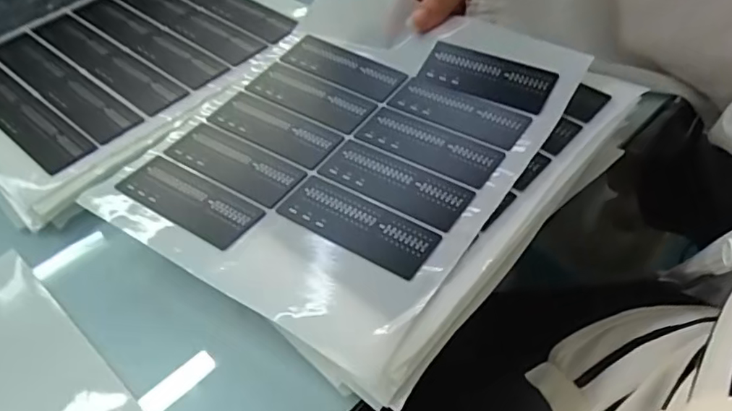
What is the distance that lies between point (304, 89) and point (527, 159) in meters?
0.167

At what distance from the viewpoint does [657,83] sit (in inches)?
16.36

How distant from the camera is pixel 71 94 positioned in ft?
1.484

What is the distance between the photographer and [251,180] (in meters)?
0.356

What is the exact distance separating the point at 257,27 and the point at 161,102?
0.389 ft

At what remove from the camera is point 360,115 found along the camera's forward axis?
15.33 inches

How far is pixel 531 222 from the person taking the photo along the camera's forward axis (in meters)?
0.327

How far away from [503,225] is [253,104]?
19.9 cm

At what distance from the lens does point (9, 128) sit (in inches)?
16.94

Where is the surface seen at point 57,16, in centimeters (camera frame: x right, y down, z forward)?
(-27.7, -17.0, 53.6)

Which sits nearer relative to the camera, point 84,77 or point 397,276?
point 397,276

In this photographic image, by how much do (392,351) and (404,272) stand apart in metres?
0.046

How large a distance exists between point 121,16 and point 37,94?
0.118 metres

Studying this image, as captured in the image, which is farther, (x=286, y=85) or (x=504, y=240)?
(x=286, y=85)

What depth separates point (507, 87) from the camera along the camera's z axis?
15.37 inches

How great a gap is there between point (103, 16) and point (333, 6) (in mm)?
224

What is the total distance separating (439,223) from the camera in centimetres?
32.3

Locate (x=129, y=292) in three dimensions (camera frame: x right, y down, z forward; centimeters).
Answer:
(-14.4, 5.3, 35.1)

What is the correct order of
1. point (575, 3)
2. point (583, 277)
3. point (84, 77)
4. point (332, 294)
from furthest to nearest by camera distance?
point (583, 277) → point (84, 77) → point (575, 3) → point (332, 294)

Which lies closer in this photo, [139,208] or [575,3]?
[139,208]

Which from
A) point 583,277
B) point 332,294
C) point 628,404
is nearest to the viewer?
point 332,294

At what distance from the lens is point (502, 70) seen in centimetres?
40.0

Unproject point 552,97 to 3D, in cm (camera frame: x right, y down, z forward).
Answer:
(12.5, -7.2, 38.0)
